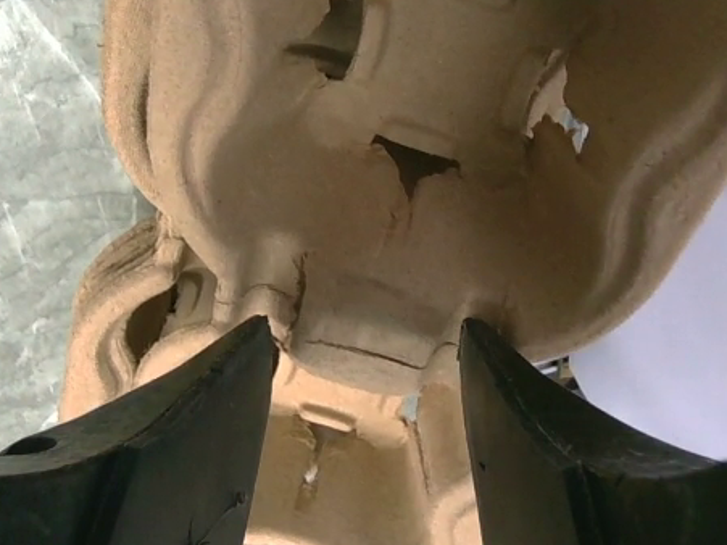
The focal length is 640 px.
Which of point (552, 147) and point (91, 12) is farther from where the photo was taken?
point (91, 12)

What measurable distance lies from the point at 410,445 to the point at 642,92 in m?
0.140

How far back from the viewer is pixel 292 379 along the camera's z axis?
209mm

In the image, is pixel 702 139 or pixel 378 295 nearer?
pixel 702 139

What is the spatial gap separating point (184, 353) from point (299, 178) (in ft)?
0.164

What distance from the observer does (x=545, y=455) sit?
0.069 m

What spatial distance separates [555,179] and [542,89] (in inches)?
0.86

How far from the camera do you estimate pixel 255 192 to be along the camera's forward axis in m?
0.135

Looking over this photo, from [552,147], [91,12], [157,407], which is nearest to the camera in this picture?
[157,407]

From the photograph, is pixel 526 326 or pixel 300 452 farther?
pixel 300 452

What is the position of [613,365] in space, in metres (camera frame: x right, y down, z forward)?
(0.142, 0.052, 0.356)

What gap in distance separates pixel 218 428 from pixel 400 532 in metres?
0.120

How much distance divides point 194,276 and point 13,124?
77 mm

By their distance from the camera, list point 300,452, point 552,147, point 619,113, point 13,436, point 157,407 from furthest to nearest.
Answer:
point 13,436, point 300,452, point 552,147, point 619,113, point 157,407

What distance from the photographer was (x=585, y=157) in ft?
0.410

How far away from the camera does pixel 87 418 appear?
8.8cm

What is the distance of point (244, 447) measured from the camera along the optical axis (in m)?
0.120

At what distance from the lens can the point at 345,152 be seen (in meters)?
0.149

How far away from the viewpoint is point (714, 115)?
0.101m

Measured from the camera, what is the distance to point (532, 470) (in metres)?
0.071

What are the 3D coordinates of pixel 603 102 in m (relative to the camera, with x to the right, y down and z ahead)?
(0.046, -0.033, 0.119)

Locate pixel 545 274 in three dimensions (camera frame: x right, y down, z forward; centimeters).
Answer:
(3.8, 0.0, 13.3)

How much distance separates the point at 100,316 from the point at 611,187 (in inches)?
4.85
